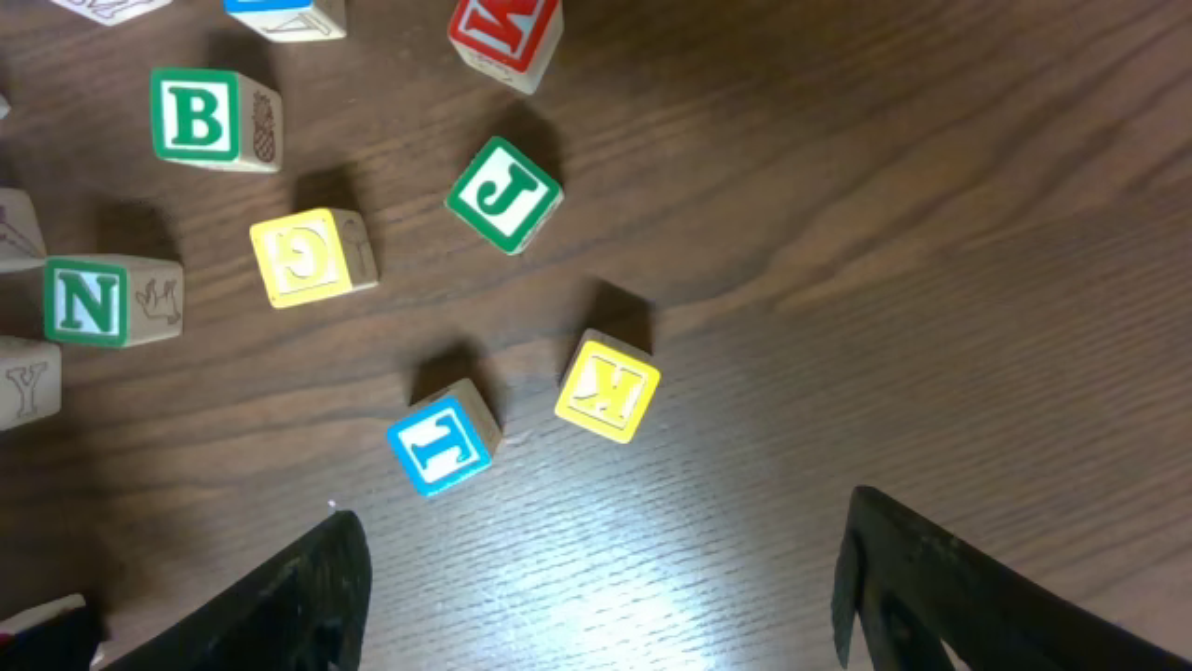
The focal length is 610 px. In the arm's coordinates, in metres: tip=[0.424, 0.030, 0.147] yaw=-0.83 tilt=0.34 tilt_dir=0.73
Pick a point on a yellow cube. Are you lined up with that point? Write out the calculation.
Yellow cube: at (317, 261)
Where the gripper would land: (591, 399)
Error right in the picture ~ -0.096 m
Error up in the picture ~ 0.050 m
Picture right, in the arm's axes = (cos(yaw), sin(yaw)) = (cos(-0.83), sin(-0.83)) = (0.675, -0.738)
Picture up, in the arm's axes = (-sin(yaw), cos(yaw)) = (0.738, 0.675)
Move = error right * picture right + error up * picture up = -0.096 * (0.675, -0.738) + 0.050 * (0.738, 0.675) = (-0.028, 0.105) m
Target = tip + move = (0.424, 0.030) + (-0.028, 0.105) = (0.396, 0.135) m
Length of the move = sqrt((-0.028)**2 + 0.105**2) = 0.109 m
Lined up (within 0.02 m)? 0.109 >= 0.02, so no
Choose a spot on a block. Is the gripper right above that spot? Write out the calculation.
Block: at (216, 112)
Where the gripper would land: (591, 399)
Error right in the picture ~ -0.128 m
Error up in the picture ~ 0.099 m
Picture right, in the arm's axes = (cos(yaw), sin(yaw)) = (cos(-0.83), sin(-0.83)) = (0.675, -0.738)
Picture up, in the arm's axes = (-sin(yaw), cos(yaw)) = (0.738, 0.675)
Move = error right * picture right + error up * picture up = -0.128 * (0.675, -0.738) + 0.099 * (0.738, 0.675) = (-0.013, 0.161) m
Target = tip + move = (0.424, 0.030) + (-0.013, 0.161) = (0.411, 0.191) m
Length of the move = sqrt((-0.013)**2 + 0.161**2) = 0.162 m
Lined up (within 0.02 m)? 0.162 >= 0.02, so no
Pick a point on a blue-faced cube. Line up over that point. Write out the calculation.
Blue-faced cube: at (444, 440)
Where the gripper would land: (591, 399)
Error right in the picture ~ -0.053 m
Error up in the picture ~ -0.015 m
Picture right, in the arm's axes = (cos(yaw), sin(yaw)) = (cos(-0.83), sin(-0.83)) = (0.675, -0.738)
Picture up, in the arm's axes = (-sin(yaw), cos(yaw)) = (0.738, 0.675)
Move = error right * picture right + error up * picture up = -0.053 * (0.675, -0.738) + (-0.015) * (0.738, 0.675) = (-0.047, 0.029) m
Target = tip + move = (0.424, 0.030) + (-0.047, 0.029) = (0.377, 0.059) m
Length of the move = sqrt((-0.047)**2 + 0.029**2) = 0.055 m
Already lined up (within 0.02 m)? 0.055 >= 0.02, so no
